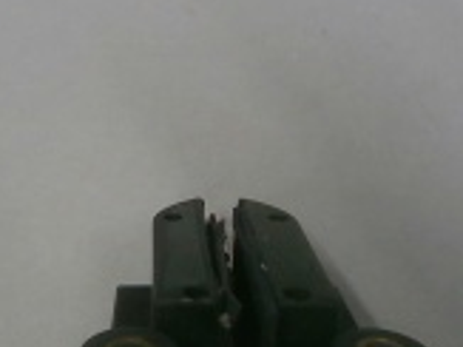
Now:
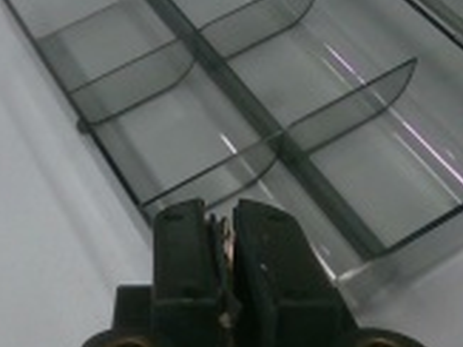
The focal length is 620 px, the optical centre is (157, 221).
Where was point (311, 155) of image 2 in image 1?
out of view
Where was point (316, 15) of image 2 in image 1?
out of view
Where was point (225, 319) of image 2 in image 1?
on the gripper
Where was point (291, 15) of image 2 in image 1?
out of view
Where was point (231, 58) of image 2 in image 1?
out of view
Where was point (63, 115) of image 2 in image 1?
out of view
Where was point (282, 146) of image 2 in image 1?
out of view
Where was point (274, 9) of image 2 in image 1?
out of view
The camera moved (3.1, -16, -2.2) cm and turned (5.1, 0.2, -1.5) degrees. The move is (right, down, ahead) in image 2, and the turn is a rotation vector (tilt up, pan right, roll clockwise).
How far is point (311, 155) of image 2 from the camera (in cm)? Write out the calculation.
Match in image 1: out of view, so can't triangulate
Estimated depth ≈ 23.6 cm
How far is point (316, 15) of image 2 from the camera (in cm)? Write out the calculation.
Match in image 1: out of view, so can't triangulate
Estimated depth ≈ 27.1 cm
